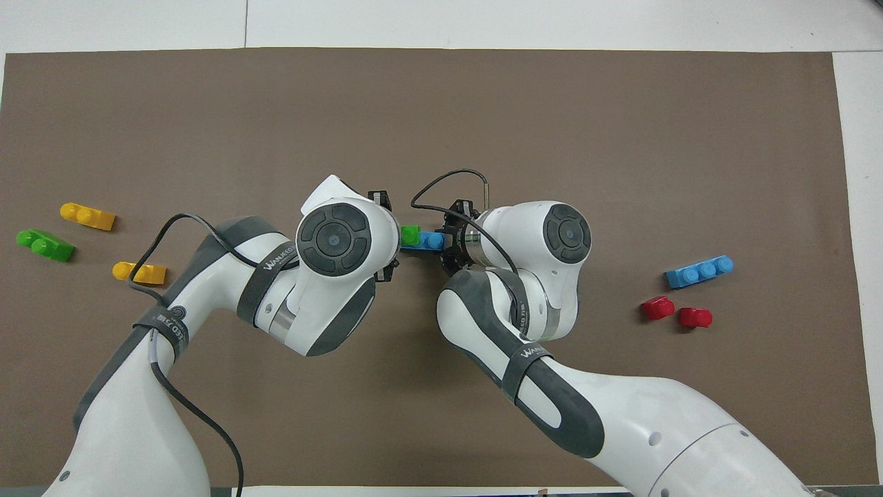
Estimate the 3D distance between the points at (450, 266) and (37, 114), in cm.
82.8
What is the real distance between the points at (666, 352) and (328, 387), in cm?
60.3
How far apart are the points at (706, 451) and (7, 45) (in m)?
1.305
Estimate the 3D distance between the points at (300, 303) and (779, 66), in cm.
96.6
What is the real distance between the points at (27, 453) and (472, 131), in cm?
95.8
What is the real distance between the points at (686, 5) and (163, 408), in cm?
106.8
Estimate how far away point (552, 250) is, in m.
0.528
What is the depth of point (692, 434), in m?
0.379
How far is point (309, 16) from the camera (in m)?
0.911
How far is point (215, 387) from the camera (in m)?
0.817
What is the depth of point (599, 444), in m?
0.412
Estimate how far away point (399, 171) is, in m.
0.878
